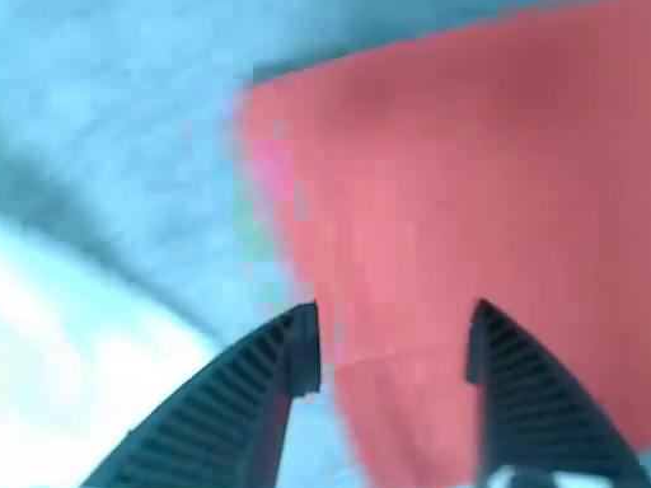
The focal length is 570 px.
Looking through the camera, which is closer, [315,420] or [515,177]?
[515,177]

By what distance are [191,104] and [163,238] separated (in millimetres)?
46

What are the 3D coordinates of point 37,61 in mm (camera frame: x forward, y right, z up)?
(183, -90, 57)

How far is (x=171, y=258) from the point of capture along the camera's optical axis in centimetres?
20.0

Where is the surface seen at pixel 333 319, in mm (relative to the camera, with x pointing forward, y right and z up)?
(205, 3, -27)

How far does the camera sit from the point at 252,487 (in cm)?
9.2

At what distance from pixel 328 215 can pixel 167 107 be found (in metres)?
0.06

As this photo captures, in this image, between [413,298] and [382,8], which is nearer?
[382,8]

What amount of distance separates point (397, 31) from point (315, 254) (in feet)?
0.26

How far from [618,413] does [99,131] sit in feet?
0.68

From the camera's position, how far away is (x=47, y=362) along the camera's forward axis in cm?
17.2

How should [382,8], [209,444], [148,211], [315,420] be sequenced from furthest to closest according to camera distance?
1. [315,420]
2. [148,211]
3. [382,8]
4. [209,444]

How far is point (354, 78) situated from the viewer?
17.9cm

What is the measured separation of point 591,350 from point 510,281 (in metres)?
0.04

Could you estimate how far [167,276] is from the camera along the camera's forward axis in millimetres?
203

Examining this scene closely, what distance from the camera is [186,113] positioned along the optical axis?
18.5cm

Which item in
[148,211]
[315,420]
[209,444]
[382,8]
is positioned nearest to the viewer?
[209,444]

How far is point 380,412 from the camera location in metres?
0.22

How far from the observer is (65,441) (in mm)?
183

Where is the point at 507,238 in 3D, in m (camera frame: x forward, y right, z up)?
(0.192, 0.062, 0.002)

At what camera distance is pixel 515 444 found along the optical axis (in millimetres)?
88

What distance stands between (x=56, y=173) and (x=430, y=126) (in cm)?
12.4

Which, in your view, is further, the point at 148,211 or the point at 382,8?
the point at 148,211
